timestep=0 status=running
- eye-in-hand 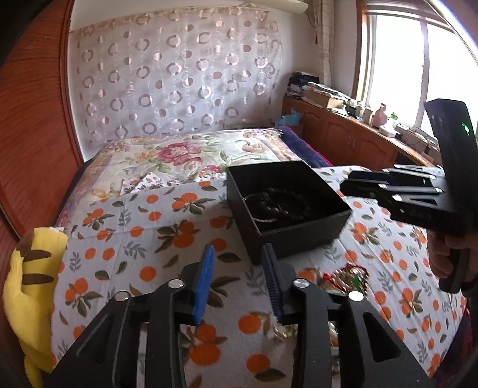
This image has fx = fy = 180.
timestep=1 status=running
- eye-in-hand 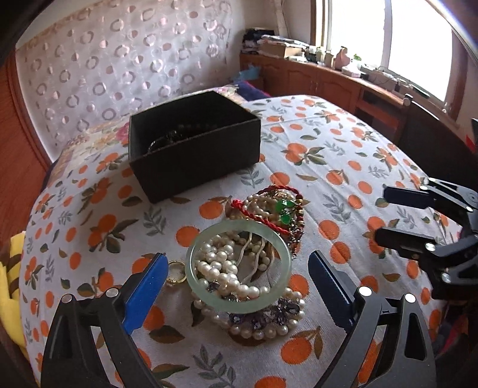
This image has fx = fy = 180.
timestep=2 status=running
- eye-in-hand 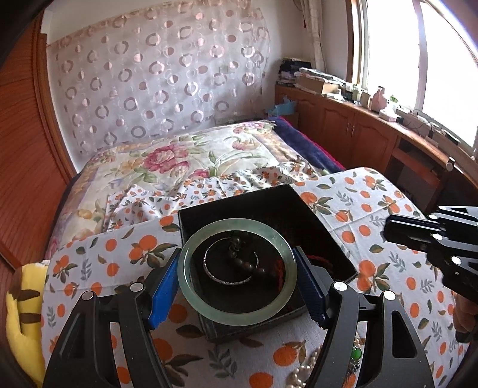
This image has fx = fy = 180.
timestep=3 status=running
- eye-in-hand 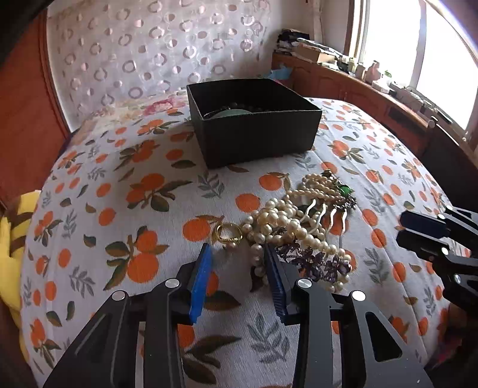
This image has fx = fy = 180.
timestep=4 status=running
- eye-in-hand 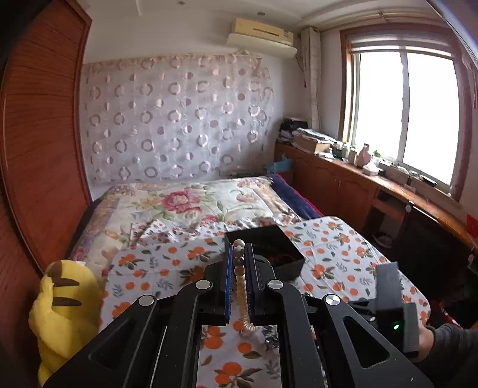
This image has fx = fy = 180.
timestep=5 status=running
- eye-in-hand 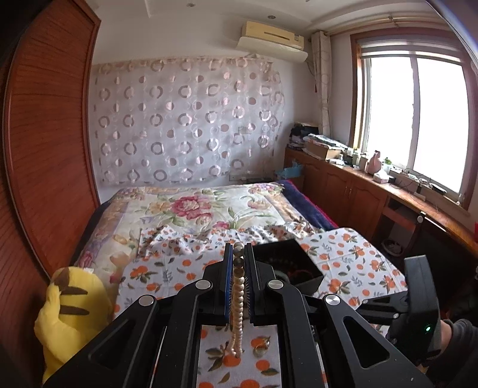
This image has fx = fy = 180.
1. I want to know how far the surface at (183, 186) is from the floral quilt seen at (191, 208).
42.0 inches
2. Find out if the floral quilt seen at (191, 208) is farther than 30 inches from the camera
Yes
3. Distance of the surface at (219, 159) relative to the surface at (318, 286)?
Straight line: 77.7 inches.
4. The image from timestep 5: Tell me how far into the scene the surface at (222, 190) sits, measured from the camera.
56.2 inches from the camera.
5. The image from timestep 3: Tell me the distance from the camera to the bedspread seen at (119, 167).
Roughly 7.3 inches.
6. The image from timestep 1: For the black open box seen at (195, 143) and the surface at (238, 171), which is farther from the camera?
The surface at (238, 171) is deeper.
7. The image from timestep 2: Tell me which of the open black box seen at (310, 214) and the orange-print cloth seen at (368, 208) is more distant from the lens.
The orange-print cloth is farther.
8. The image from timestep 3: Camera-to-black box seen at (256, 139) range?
About 6.6 inches from the camera.
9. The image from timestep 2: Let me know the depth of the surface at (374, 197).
About 10.4 inches.
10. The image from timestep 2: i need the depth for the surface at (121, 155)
Its depth is about 38.2 inches.
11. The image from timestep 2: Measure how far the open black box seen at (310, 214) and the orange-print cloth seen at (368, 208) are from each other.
Estimated: 6.2 inches.
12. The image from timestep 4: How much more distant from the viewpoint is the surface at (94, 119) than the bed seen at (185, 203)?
About 9.6 inches further away.
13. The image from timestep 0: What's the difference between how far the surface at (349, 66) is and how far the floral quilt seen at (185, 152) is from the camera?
It's 10.0 inches farther away.
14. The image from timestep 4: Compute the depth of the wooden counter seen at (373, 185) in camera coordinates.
I'd say 44.4 inches.
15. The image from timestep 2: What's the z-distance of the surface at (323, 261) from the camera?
I'd say 6.0 inches.
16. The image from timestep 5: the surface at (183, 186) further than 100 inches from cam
No
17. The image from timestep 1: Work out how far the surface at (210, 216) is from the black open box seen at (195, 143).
2.6 inches
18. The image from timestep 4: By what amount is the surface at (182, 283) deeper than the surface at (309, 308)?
The surface at (182, 283) is 10.1 inches farther back.
